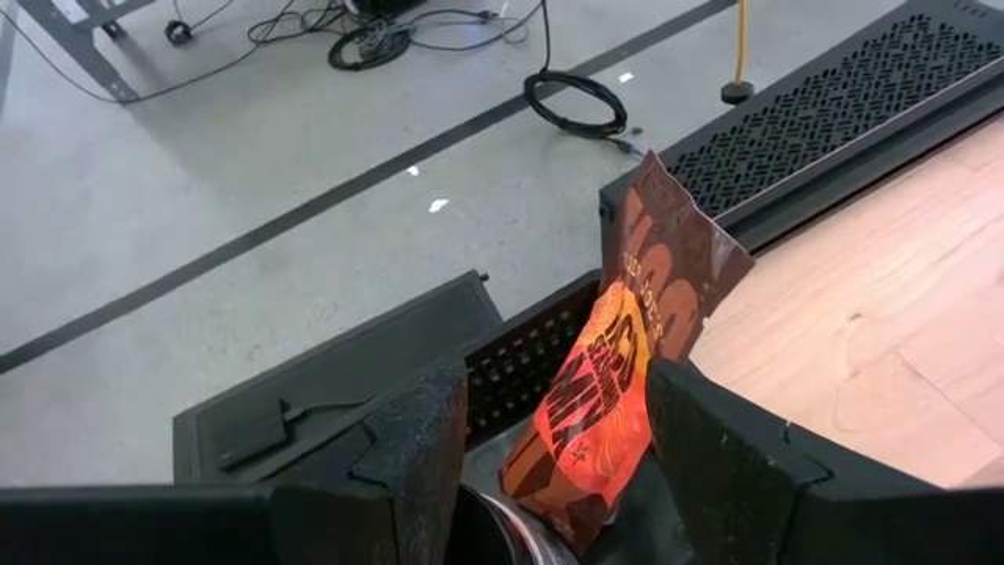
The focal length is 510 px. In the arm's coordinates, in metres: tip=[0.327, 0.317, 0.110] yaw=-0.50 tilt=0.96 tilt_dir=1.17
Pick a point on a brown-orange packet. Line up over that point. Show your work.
Brown-orange packet: at (604, 393)
Going straight down, the gripper lands at: (565, 453)
Error right in the image ≈ 0.014 m
Error up in the image ≈ 0.016 m
Image right, in the arm's axes = (cos(yaw), sin(yaw)) = (cos(-0.50), sin(-0.50)) = (0.878, -0.479)
Image up, in the arm's axes = (-sin(yaw), cos(yaw)) = (0.479, 0.878)
Move = error right × image right + error up × image up = 0.014 × (0.878, -0.479) + 0.016 × (0.479, 0.878) = (0.020, 0.007) m
Target = tip + move = (0.327, 0.317) + (0.020, 0.007) = (0.347, 0.324) m
Distance to move = √(0.020² + 0.007²) = 0.021 m
Lined up to begin with (within 0.02 m)? 0.021 ≥ 0.02, so no
